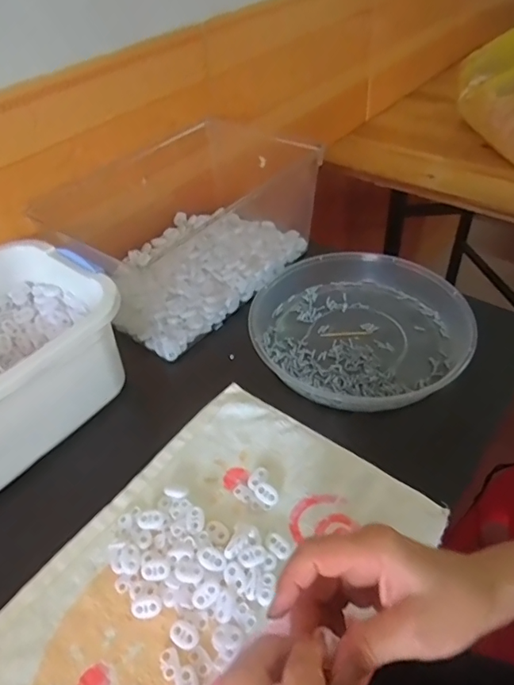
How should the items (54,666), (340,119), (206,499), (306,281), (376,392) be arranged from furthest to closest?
1. (340,119)
2. (306,281)
3. (376,392)
4. (206,499)
5. (54,666)

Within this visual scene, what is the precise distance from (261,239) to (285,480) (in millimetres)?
357

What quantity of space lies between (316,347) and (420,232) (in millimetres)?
1235

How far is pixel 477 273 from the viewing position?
1.595 meters

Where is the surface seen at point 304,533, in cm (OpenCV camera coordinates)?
(3.9, 15.6, 39.4)

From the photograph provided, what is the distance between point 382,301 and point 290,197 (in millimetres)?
196

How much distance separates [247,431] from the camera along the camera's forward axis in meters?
0.464

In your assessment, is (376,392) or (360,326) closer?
(376,392)

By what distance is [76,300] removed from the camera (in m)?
0.506

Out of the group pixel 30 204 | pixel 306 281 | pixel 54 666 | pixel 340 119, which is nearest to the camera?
pixel 54 666

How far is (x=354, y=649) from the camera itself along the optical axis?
268 mm

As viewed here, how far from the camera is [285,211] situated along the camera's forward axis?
68.3cm

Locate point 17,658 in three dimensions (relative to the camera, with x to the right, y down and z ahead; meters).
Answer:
(-0.171, 0.225, 0.344)

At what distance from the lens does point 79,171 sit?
1.901ft

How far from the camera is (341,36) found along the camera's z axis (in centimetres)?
89.3

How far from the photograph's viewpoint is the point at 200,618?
349 mm

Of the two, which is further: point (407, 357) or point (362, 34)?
point (362, 34)

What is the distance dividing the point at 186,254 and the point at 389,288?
0.269m

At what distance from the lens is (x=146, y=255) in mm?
651

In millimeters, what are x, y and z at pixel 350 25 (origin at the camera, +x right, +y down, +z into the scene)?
(170, -572, 870)

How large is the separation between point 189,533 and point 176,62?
59.2cm

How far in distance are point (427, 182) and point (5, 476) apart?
786mm

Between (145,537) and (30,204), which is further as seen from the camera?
(30,204)
